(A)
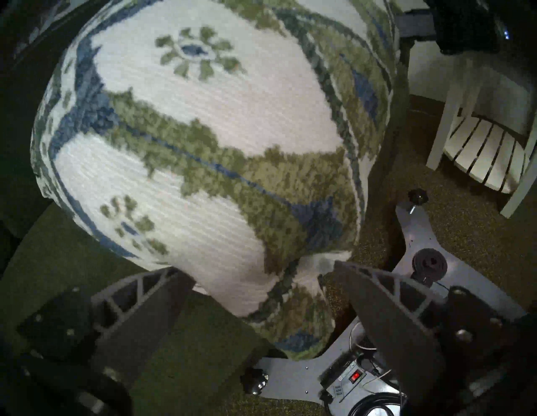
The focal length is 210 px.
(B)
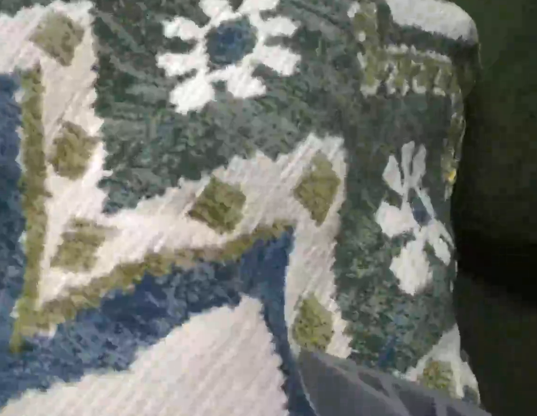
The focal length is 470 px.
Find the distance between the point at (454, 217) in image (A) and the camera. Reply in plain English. The camera is separated from the point at (454, 217) in image (A) by 66.5 cm.
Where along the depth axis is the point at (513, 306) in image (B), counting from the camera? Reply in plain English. The camera sees the point at (513, 306) in image (B) at a depth of 27.5 cm.
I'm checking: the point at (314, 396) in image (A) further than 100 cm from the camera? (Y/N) N
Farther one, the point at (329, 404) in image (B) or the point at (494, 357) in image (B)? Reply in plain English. Of the point at (329, 404) in image (B) and the point at (494, 357) in image (B), the one with the larger depth is the point at (494, 357) in image (B).
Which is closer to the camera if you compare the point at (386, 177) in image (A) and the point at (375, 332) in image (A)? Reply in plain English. Of the point at (386, 177) in image (A) and the point at (375, 332) in image (A), nearest the camera position is the point at (375, 332) in image (A).
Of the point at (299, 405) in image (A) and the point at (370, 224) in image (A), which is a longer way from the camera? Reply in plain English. Of the point at (299, 405) in image (A) and the point at (370, 224) in image (A), the more remote from the camera is the point at (370, 224) in image (A).
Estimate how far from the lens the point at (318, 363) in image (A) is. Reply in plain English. The point at (318, 363) in image (A) has a depth from the camera of 46.2 cm.
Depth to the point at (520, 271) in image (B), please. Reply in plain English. In camera coordinates, the point at (520, 271) in image (B) has a depth of 27.8 cm.
